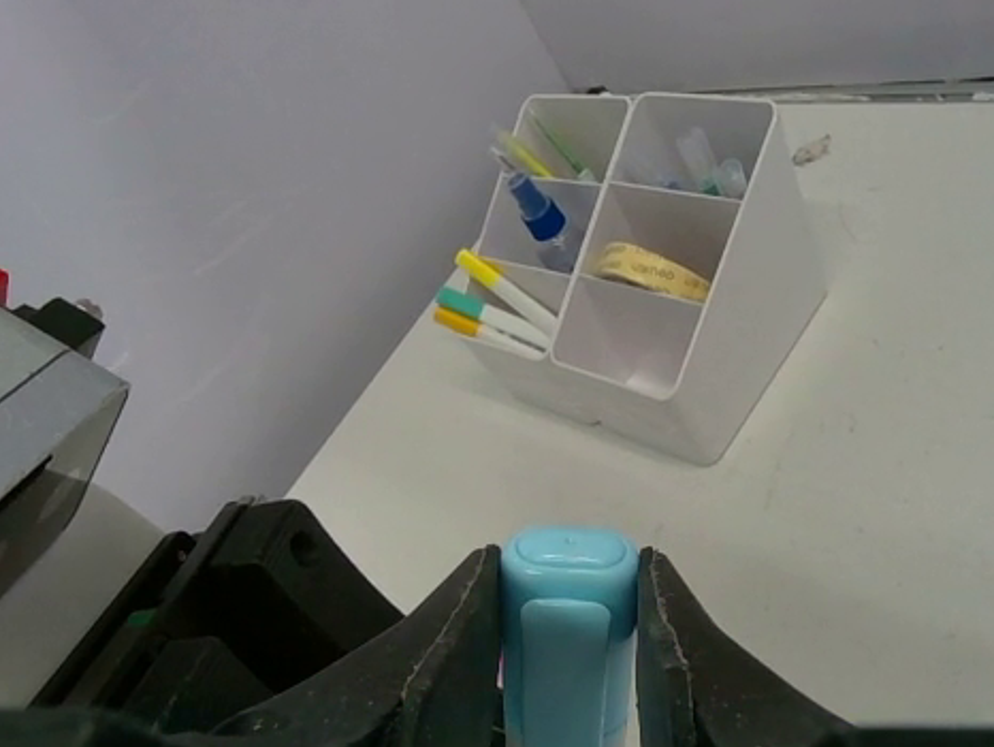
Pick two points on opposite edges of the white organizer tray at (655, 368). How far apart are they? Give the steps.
Actual size ~ 19.3 cm
Edges: (599, 424), (707, 98)
Size in pixels = sqrt((707 - 599)**2 + (424 - 98)**2) = 343 px
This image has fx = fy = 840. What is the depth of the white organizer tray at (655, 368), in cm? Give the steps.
Distance from the camera = focal length * actual size / size in pixels = 840 * 19.3 / 343 = 47.3 cm
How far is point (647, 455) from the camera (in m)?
0.511
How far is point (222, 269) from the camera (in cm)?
61.7
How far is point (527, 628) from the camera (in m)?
0.135
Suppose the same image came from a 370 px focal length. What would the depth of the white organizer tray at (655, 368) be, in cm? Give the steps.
Distance from the camera = focal length * actual size / size in pixels = 370 * 19.3 / 343 = 20.8 cm
